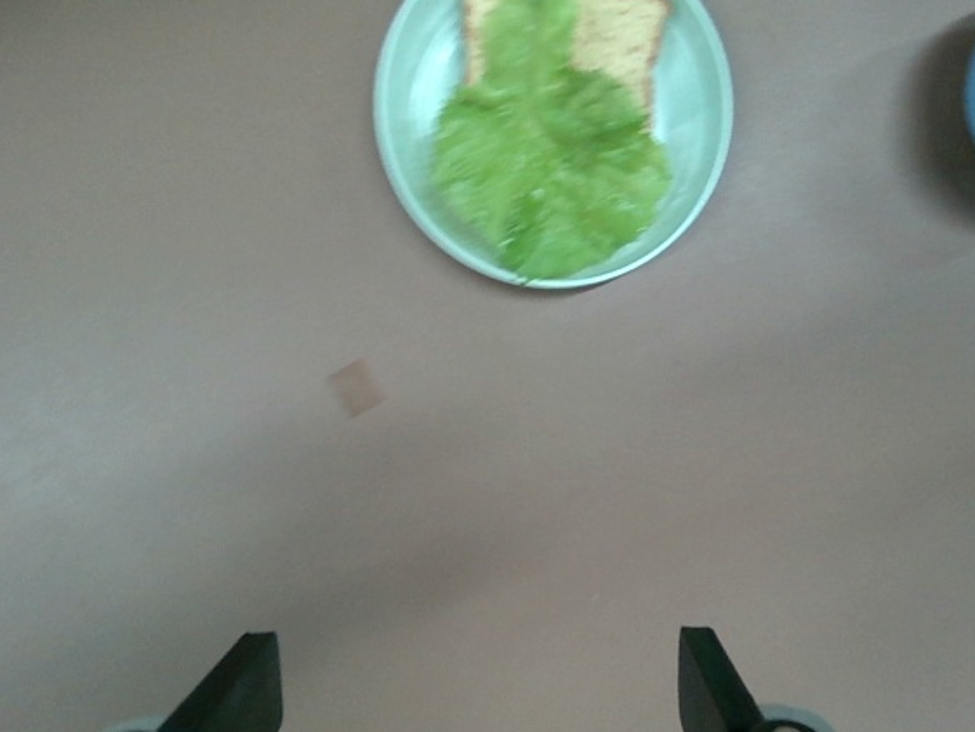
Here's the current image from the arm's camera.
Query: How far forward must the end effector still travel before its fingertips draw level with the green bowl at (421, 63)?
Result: 23.3cm
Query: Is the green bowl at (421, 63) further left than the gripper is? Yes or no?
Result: Yes
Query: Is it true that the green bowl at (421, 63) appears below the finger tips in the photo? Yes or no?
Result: No
